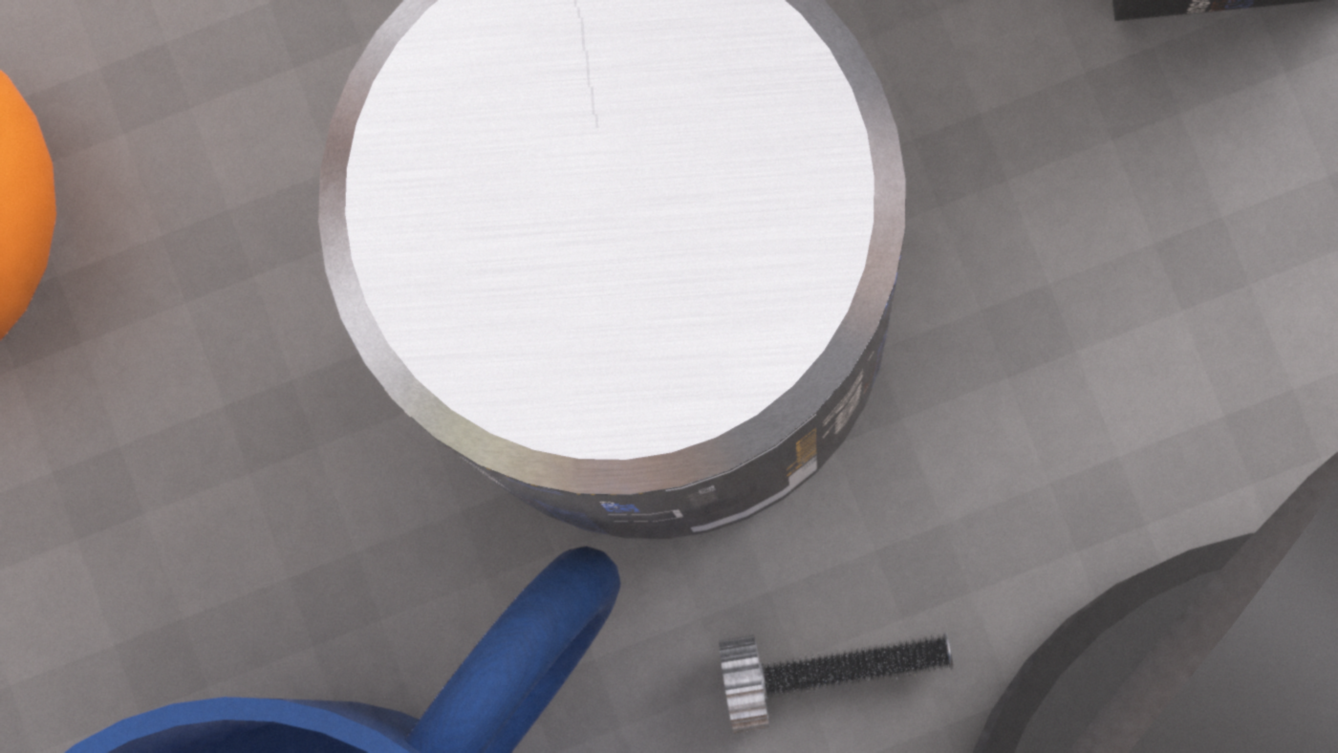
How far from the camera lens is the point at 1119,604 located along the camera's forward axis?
47.3 centimetres

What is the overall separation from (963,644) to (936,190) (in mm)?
72

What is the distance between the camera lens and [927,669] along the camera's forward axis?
1.633ft

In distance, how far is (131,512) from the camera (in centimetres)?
51.5

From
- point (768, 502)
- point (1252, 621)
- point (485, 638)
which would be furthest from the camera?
point (768, 502)

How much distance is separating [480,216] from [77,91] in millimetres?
139

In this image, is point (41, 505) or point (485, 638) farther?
point (41, 505)

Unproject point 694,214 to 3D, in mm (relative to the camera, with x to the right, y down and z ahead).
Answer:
(3, -20, 404)

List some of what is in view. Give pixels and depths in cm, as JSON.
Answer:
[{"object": "bolt", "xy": [763, 681], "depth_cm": 49.7}]

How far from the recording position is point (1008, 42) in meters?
0.516

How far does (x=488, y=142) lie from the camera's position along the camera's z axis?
406mm

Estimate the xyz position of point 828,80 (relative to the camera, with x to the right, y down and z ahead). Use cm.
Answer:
(2.0, -3.7, 40.5)

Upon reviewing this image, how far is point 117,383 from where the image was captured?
51.7cm

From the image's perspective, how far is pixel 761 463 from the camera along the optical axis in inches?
16.55

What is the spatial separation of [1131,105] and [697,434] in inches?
5.57

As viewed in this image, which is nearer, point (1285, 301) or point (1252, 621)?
point (1252, 621)

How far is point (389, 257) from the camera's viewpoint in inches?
15.96

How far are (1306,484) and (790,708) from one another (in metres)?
0.123
